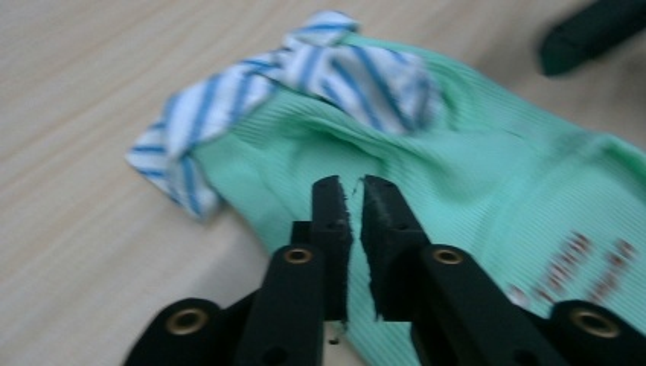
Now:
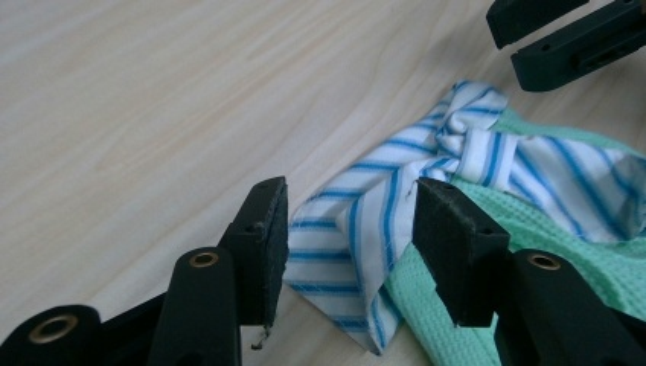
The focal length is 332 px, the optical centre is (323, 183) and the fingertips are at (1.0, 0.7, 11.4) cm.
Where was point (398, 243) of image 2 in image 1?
[207, 129]
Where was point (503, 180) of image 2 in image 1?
[314, 85]
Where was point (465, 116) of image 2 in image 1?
[304, 35]
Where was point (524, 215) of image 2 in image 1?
[335, 118]
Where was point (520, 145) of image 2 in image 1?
[332, 55]
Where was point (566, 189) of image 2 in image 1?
[370, 92]
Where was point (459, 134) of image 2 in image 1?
[292, 51]
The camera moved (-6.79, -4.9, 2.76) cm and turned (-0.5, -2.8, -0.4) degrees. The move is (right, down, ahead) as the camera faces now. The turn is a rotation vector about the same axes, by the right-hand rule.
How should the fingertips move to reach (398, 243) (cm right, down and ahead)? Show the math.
In image 1: (207, 129)
Lens distortion: small
With the camera's turn undone = (207, 129) rotated by (0.5, 2.8, 0.4) degrees = (225, 126)
Parallax in x = 225 - 398 = -173 px
Pixels from centre = 225 - 323 = -98 px
Depth = (focal length · move right - pixels from centre · move ahead) / parallax = (332 · (-6.79) - (-98) · 2.76) / (-173) = (-2254.28 - (-270.48)) / (-173) = -1983.8 / (-173) = 11.5 cm
Right of the camera = (x - centre x) · depth / focal length = (398 - 323) · 11.5 / 332 = 2.6 cm
Down from the camera = (y - centre y) · depth / focal length = (243 - 183) · 11.5 / 332 = 2.1 cm
Offset = (right, down, depth) - fingertips = (2.6, 2.1, 11.5) - (1.0, 0.7, 11.4) = (1.6, 1.4, 0.1) cm
Would the fingertips close on that exact spot? maybe
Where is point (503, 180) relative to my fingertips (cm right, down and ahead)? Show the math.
In image 1: (314, 85)
Lens distortion: small
With the camera's turn undone = (314, 85) rotated by (0.5, 2.8, 0.4) degrees = (331, 82)
Parallax in x = 331 - 503 = -172 px
Pixels from centre = 331 - 323 = 8 px
Depth = (focal length · move right - pixels from centre · move ahead) / parallax = (332 · (-6.79) - 8 · 2.76) / (-172) = (-2254.28 - 22.08) / (-172) = -2276.36 / (-172) = 13.2 cm
Right of the camera = (x - centre x) · depth / focal length = (503 - 323) · 13.2 / 332 = 7.2 cm
Down from the camera = (y - centre y) · depth / focal length = (180 - 183) · 13.2 / 332 = -0.1 cm
Offset = (right, down, depth) - fingertips = (7.2, -0.1, 13.2) - (1.0, 0.7, 11.4) = (6.2, -0.8, 1.8) cm
Would the fingertips close on that exact spot? no
